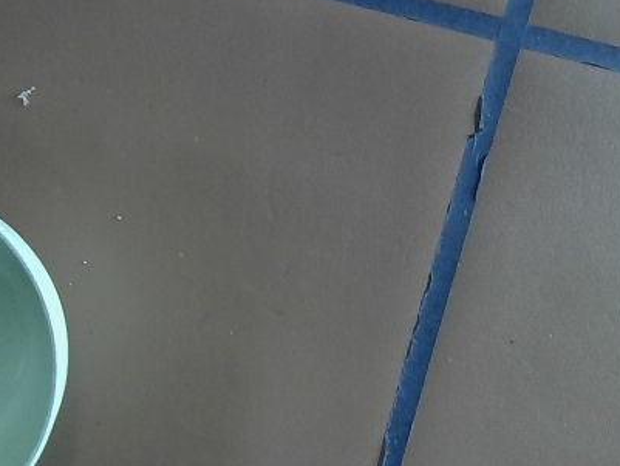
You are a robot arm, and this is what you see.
How far does the spot at (351, 50) lie from the point of view of this shot?
Answer:
29.8 cm
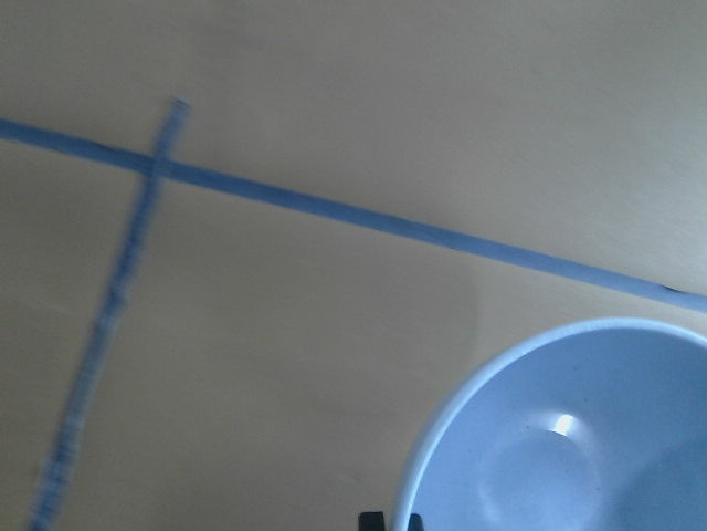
How far does the spot at (346, 422) lie from the point of view of this shot?
Answer:
26.4 cm
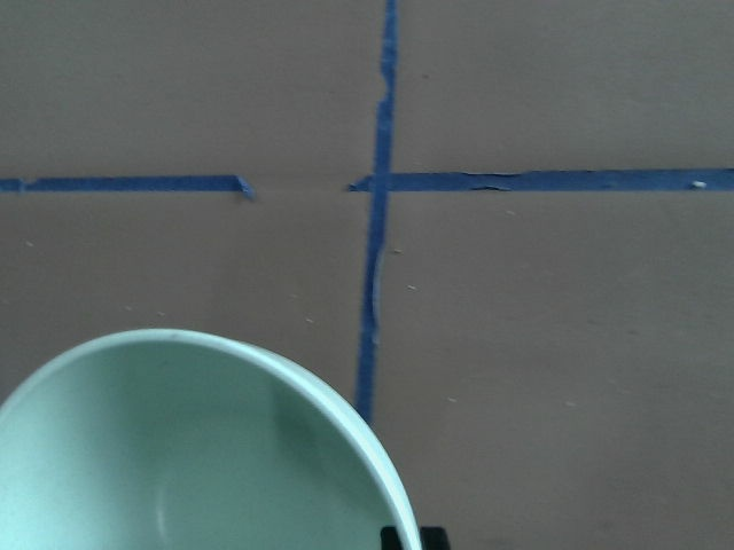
How far does the spot at (51, 471) lie from the point of view of this shot?
Answer:
18.0 cm
